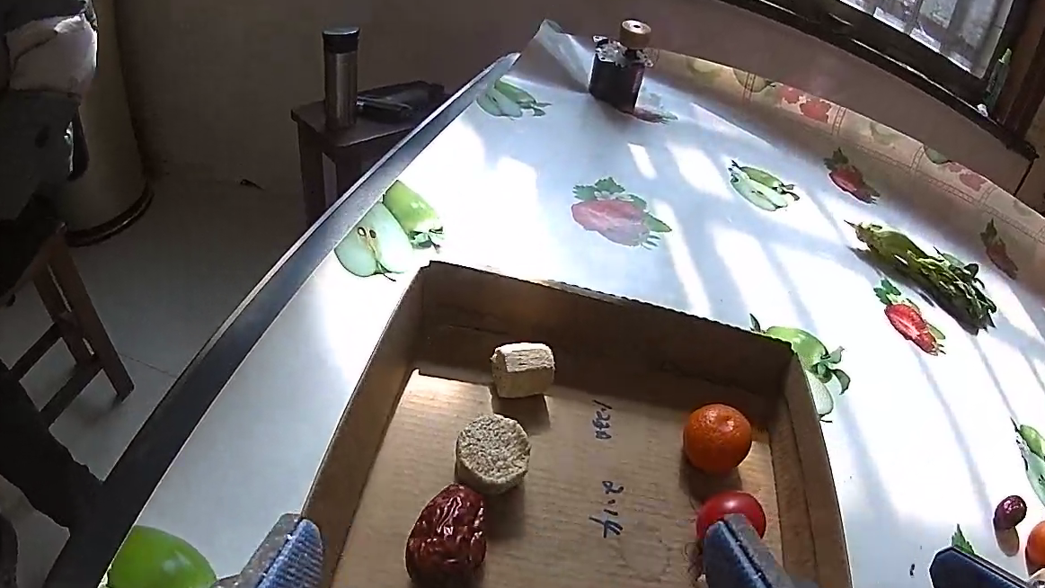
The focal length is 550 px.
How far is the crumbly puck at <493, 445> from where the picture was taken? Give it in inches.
9
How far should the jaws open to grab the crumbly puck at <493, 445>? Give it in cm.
3
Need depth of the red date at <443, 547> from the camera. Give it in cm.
19
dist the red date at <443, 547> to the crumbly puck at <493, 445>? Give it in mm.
48
